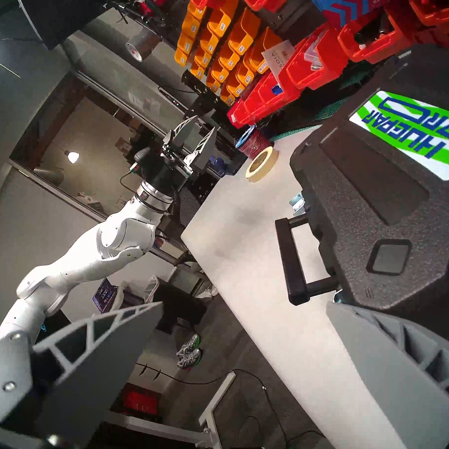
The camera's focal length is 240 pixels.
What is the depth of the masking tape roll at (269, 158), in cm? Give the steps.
Actual span ≈ 11.2 cm
Edges: (248, 180), (275, 150)
Span in the image = √((275 − 248)² + (180 − 150)²) = 40 px
Distance from the camera = focal length × actual span ÷ span in the image = 240 × 11.2 ÷ 40 = 67.2 cm
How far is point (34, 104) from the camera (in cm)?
180.3
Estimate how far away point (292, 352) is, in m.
0.27
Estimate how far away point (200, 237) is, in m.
0.83
